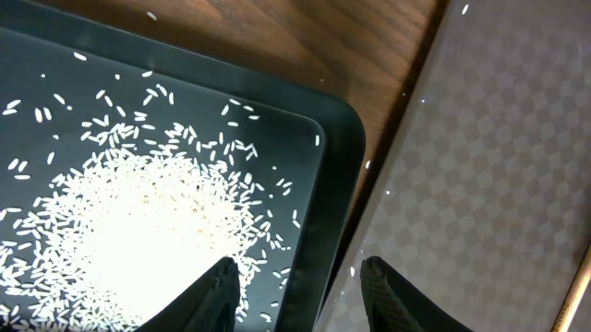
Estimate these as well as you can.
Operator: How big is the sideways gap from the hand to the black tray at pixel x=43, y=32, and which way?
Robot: left: 13.1 cm
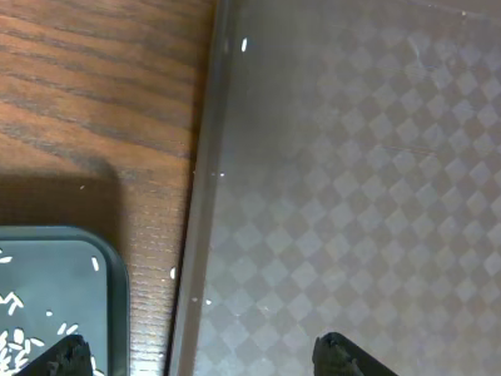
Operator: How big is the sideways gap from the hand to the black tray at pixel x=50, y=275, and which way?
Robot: left: 7.3 cm
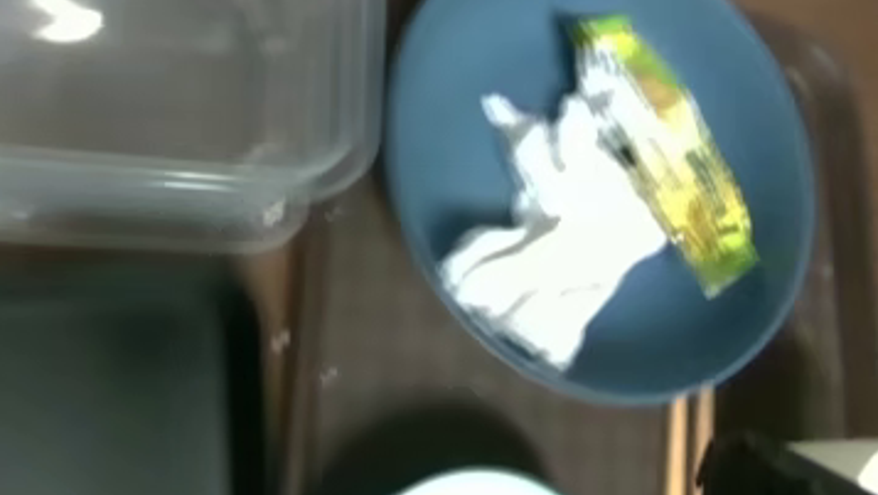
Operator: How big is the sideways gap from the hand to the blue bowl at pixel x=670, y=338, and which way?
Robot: right: 14.7 cm
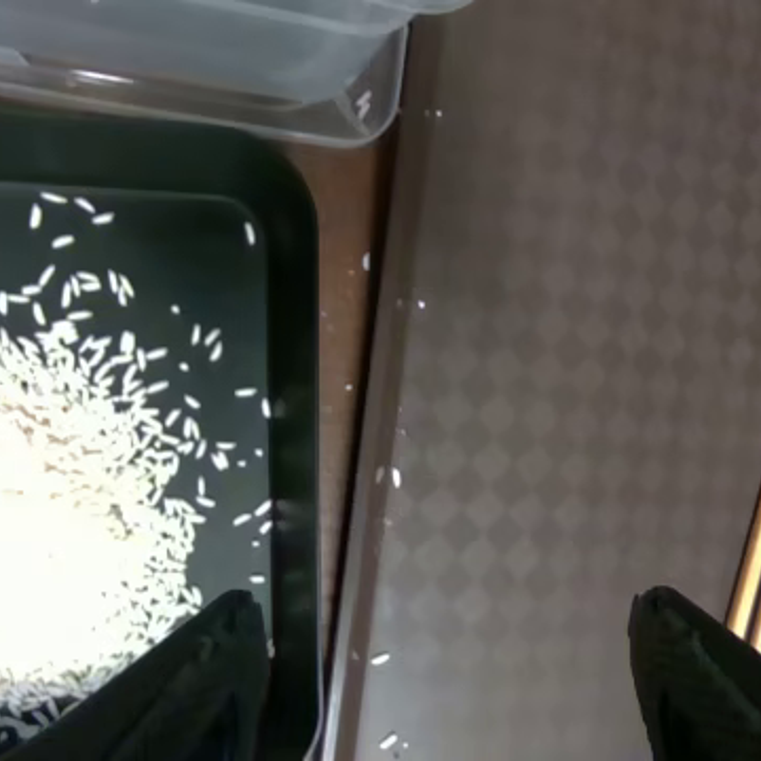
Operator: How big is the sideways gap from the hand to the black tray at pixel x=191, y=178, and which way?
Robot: left: 7.7 cm
